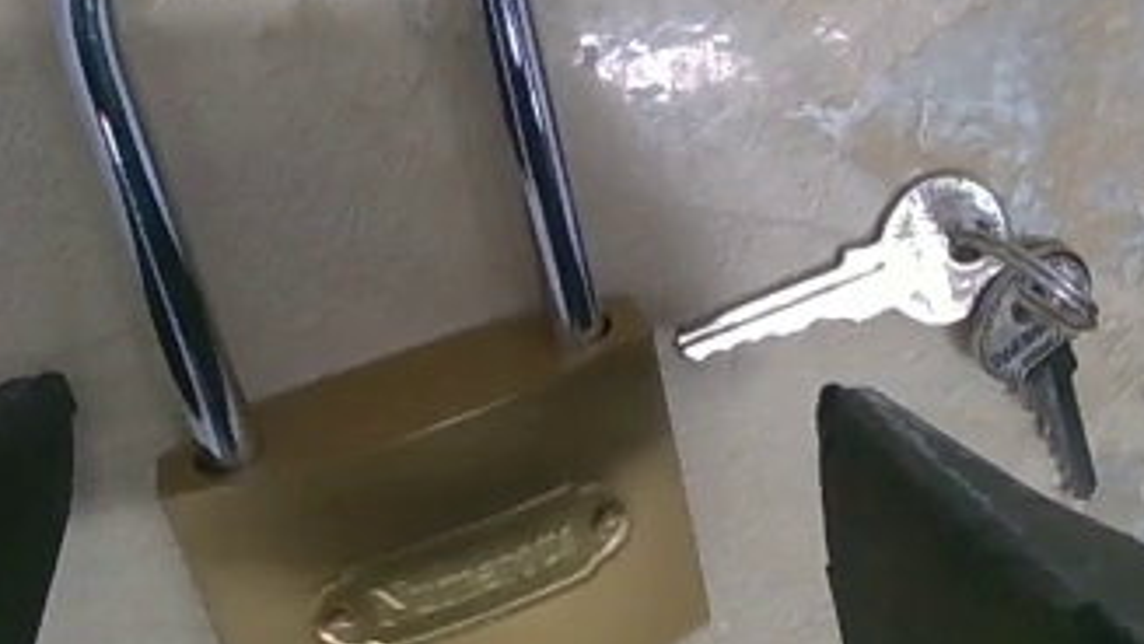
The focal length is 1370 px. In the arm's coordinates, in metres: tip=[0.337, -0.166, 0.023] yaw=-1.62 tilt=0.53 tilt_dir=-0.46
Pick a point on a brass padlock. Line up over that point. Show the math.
Brass padlock: at (439, 551)
Going straight down, the gripper lands at: (436, 414)
Gap right in the image ~ 0.000 m
Gap up in the image ~ -0.016 m
Image right, in the arm's axes = (cos(yaw), sin(yaw)) = (cos(-1.62), sin(-1.62)) = (-0.049, -0.999)
Image up, in the arm's axes = (-sin(yaw), cos(yaw)) = (0.999, -0.049)
Move = gap right * image right + gap up * image up = 0.000 * (-0.049, -0.999) + (-0.016) * (0.999, -0.049) = (-0.016, 0.001) m
Target = tip + move = (0.337, -0.166) + (-0.016, 0.001) = (0.321, -0.165) m
Distance to move = sqrt((-0.016)**2 + 0.001**2) = 0.016 m
Lined up before the move (within 0.02 m)? 0.016 < 0.02, so yes
